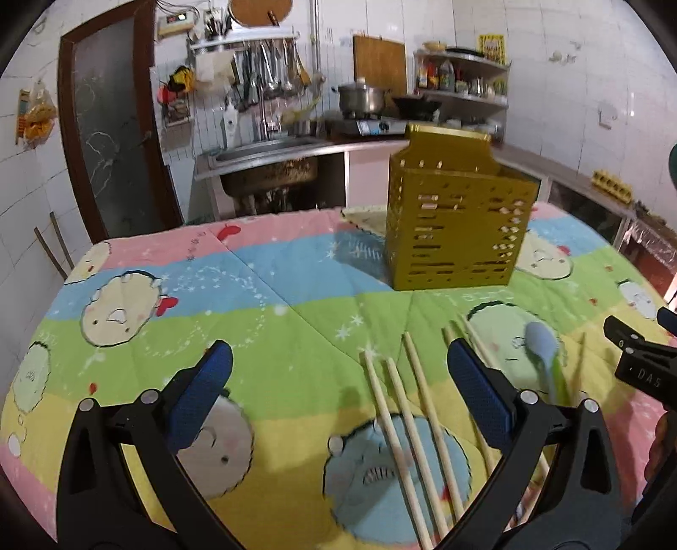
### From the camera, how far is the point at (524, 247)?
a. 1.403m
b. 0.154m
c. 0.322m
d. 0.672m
c. 0.322m

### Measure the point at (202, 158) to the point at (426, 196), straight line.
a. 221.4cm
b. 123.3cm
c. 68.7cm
b. 123.3cm

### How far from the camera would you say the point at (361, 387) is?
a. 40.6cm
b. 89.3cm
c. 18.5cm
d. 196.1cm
c. 18.5cm

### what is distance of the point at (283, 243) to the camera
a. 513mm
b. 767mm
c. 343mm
c. 343mm

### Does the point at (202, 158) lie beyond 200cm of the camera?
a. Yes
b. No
b. No

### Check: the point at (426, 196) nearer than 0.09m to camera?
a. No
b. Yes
a. No

